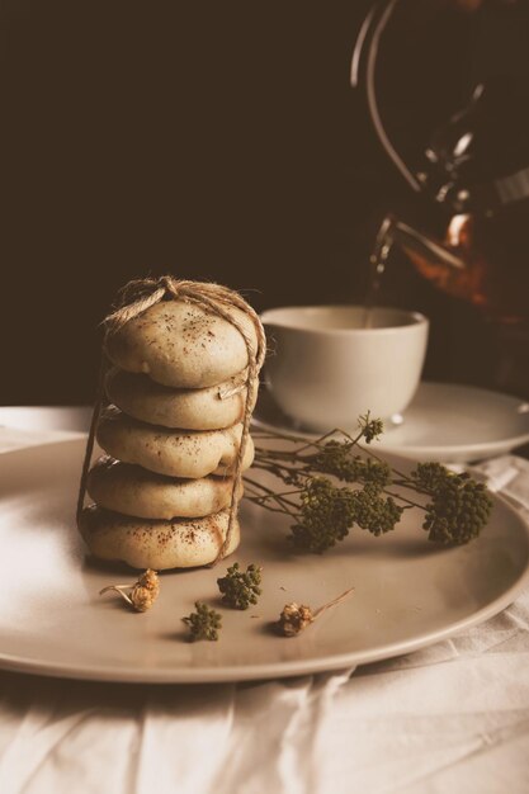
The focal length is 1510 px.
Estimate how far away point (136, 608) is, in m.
0.607
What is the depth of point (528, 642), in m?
0.630
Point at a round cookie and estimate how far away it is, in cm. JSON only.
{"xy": [156, 539], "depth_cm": 64.8}
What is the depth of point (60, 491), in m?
0.737
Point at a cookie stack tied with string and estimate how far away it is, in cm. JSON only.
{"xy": [171, 424], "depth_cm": 64.1}
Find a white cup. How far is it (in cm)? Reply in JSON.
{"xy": [343, 362], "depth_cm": 89.6}
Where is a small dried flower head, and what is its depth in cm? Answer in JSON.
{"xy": [138, 591], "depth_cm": 60.8}
